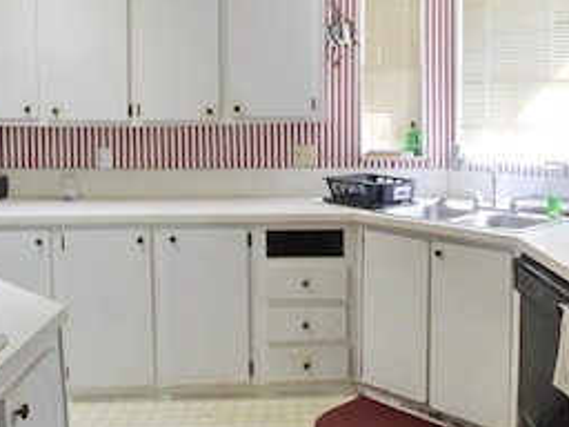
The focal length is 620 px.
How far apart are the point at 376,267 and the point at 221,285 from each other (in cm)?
79

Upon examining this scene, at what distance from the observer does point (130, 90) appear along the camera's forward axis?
3.43 m

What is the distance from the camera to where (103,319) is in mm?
3307

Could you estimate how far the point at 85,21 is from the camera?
338cm

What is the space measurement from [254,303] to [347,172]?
0.99 meters

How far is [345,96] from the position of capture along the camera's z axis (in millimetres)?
3677

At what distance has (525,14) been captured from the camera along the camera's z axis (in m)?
3.12

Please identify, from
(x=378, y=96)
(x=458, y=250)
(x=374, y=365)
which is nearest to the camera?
(x=458, y=250)

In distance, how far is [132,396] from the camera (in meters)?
3.40

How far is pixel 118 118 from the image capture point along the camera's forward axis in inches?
136

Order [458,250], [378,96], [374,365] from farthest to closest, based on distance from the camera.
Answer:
[378,96]
[374,365]
[458,250]

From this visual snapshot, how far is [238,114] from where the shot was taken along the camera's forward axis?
134 inches

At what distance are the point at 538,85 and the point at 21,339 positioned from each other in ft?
8.67

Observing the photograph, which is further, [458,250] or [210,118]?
[210,118]

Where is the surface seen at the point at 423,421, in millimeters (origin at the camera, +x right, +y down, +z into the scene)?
(663, 953, 2944)

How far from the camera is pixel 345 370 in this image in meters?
3.26

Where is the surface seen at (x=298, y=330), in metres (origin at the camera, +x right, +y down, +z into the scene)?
(0.10, 0.57, 3.24)

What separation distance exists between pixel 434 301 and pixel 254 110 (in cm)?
141

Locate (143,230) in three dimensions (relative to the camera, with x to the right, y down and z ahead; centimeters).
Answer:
(-67, 6, 324)

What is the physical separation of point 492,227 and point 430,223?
0.28 meters

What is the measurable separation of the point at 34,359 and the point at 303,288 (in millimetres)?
1679
